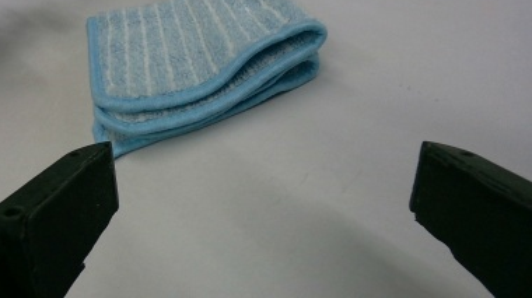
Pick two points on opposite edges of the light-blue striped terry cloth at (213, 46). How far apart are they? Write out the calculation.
Real span ≈ 14.0 cm
Edge pixels: (93, 93), (304, 11)
Span in pixels = √((304 − 93)² + (93 − 11)²) = 226 px
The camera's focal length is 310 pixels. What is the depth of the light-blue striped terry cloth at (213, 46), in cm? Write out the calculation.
Depth = focal length × real span / span in pixels = 310 × 14.0 / 226 = 19.2 cm
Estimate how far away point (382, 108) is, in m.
0.168
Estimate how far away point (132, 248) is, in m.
0.147
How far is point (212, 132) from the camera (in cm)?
18.2
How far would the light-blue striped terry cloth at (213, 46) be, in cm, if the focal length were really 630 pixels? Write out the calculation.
Depth = focal length × real span / span in pixels = 630 × 14.0 / 226 = 39.0 cm
